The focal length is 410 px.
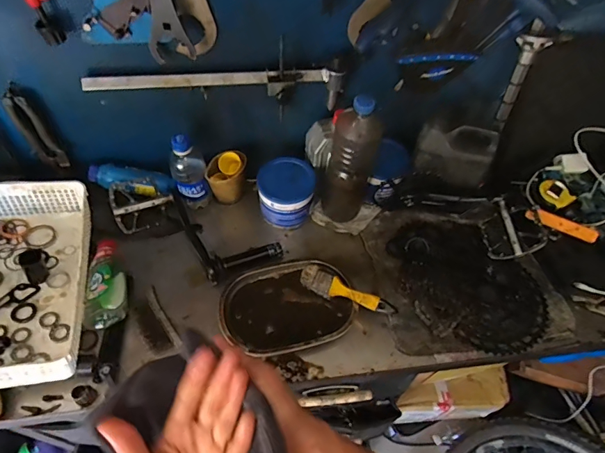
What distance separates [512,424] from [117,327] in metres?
0.961

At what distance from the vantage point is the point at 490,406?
99.2 cm

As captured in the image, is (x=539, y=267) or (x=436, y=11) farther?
(x=539, y=267)

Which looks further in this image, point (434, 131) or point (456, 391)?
point (456, 391)

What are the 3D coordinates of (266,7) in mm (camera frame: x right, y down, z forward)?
(-52, -315, 597)

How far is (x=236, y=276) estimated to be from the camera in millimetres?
701

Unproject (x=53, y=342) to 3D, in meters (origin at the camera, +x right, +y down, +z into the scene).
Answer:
(-0.373, 0.173, 0.619)

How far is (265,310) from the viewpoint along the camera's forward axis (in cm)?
68.0

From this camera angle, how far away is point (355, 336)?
0.670 metres

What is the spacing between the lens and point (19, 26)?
56.2 centimetres

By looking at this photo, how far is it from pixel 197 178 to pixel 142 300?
23.3 centimetres

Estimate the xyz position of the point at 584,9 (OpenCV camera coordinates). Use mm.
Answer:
(472, -364, 694)

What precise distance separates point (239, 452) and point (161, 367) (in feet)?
0.340

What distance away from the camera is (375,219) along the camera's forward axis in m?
0.808

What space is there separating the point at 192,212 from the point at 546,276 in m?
0.645

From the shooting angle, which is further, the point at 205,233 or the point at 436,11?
the point at 205,233

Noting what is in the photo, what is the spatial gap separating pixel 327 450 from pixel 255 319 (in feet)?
1.021

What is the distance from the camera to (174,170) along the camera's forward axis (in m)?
0.730

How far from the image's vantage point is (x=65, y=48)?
1.945 ft

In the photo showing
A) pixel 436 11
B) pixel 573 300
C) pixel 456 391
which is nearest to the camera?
pixel 436 11

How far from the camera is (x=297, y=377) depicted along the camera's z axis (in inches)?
24.59

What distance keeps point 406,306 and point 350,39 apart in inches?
17.08

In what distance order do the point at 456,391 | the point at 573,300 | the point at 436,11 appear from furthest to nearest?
the point at 456,391
the point at 573,300
the point at 436,11
